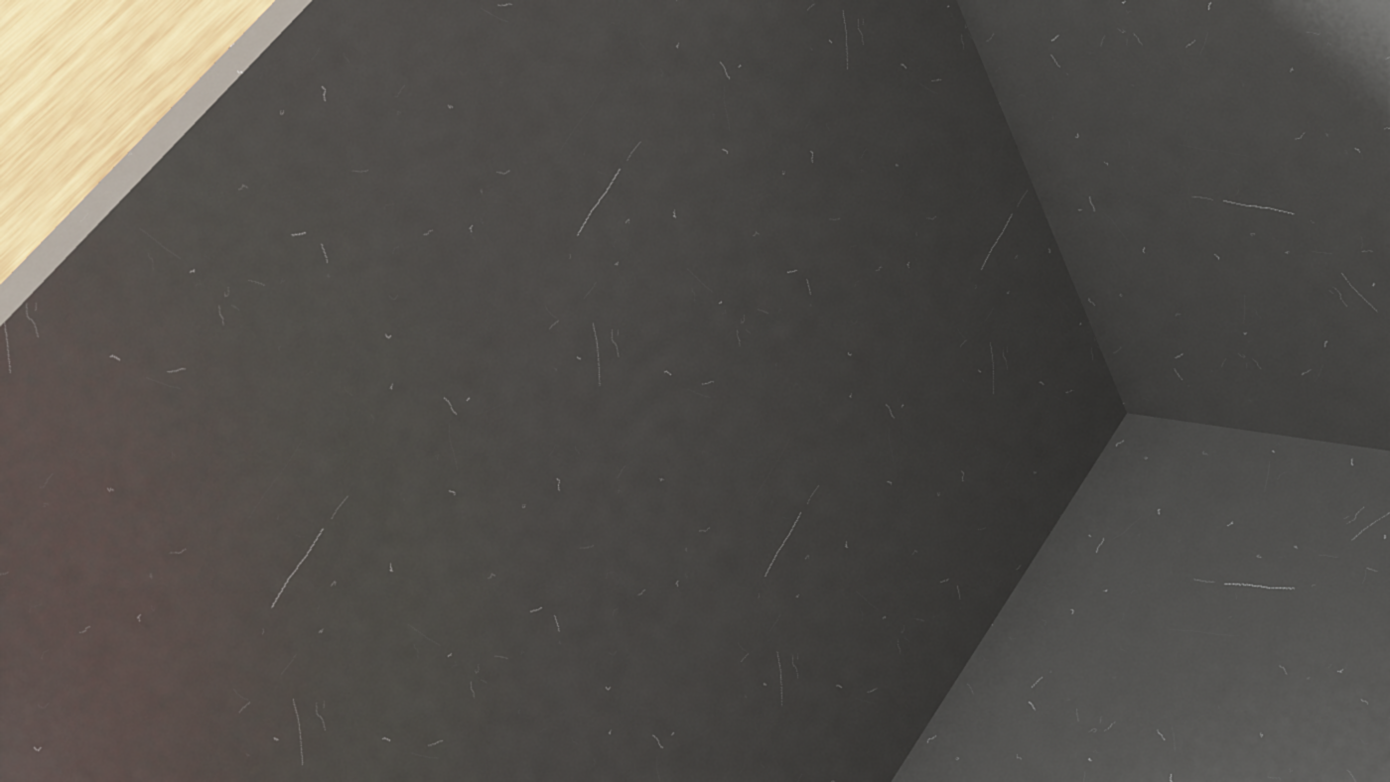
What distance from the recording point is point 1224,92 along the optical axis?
1.668ft

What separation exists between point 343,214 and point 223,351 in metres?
0.030

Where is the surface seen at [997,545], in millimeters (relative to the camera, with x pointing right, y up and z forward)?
(63, -32, 565)

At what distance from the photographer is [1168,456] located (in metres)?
0.583

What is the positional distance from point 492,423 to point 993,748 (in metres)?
0.148

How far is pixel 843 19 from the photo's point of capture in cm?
50.4

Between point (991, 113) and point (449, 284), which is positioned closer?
point (449, 284)

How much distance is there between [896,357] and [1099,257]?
0.199 feet

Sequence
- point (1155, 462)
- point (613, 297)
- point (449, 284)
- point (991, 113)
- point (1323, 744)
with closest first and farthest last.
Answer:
point (449, 284), point (613, 297), point (1323, 744), point (991, 113), point (1155, 462)

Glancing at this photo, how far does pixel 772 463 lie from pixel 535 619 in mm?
66

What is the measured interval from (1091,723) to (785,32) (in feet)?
0.496

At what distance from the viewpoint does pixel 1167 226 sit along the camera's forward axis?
54.5 cm

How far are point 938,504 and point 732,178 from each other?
0.097 m

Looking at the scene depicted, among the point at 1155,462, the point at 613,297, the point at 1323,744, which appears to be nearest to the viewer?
the point at 613,297

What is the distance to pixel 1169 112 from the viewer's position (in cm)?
52.1

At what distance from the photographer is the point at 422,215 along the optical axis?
1.404 ft

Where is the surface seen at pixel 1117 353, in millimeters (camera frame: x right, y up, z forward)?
(91, 8, 584)

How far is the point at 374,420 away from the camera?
1.396 ft

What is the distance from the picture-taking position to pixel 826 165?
1.658 ft

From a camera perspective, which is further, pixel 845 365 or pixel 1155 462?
pixel 1155 462

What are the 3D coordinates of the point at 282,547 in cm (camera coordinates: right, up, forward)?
(-6.3, -2.4, 41.4)

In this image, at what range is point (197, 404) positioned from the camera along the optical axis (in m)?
0.398

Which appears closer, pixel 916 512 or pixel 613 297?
pixel 613 297
